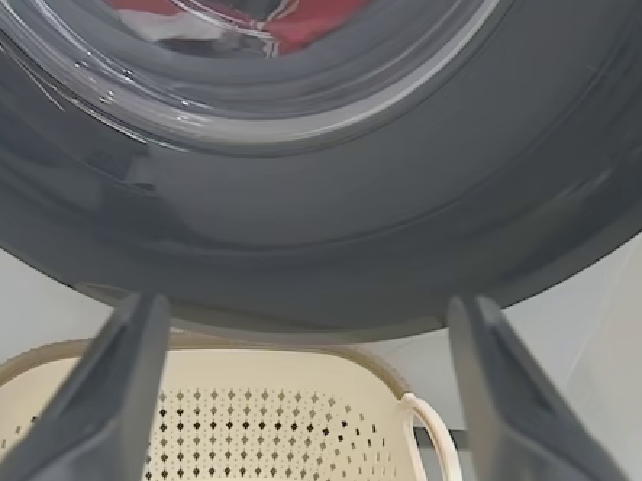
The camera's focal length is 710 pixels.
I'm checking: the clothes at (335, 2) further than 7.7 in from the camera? yes
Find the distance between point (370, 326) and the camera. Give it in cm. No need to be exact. Point (370, 326) sits about 34 cm away.
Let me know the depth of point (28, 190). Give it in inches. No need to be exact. Point (28, 190) sits about 15 in away.
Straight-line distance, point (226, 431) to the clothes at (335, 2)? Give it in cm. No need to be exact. Roughly 31 cm.
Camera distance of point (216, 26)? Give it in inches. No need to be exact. Close to 17 in.
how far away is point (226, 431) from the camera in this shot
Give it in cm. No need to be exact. That's 52 cm.
